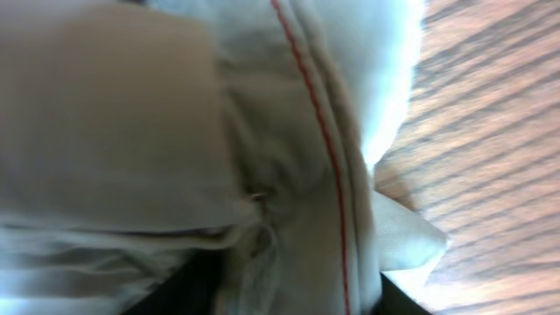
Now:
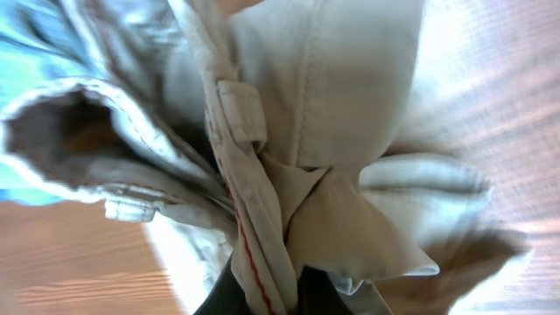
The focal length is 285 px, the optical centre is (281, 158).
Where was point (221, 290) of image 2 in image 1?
on the gripper
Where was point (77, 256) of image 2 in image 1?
out of view
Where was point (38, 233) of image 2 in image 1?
out of view
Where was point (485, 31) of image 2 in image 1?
out of view
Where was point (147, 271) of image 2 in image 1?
out of view
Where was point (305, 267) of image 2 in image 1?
on the gripper
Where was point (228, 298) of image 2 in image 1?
on the gripper
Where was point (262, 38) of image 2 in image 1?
out of view
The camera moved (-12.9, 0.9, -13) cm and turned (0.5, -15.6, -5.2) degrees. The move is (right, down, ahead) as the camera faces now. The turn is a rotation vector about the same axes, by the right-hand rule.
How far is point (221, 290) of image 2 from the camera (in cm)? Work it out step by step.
Match in image 1: it moves with the camera, so can't triangulate
Estimated depth: about 6.3 cm
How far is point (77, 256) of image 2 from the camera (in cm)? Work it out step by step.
Match in image 1: out of view, so can't triangulate
Estimated depth: about 40.5 cm
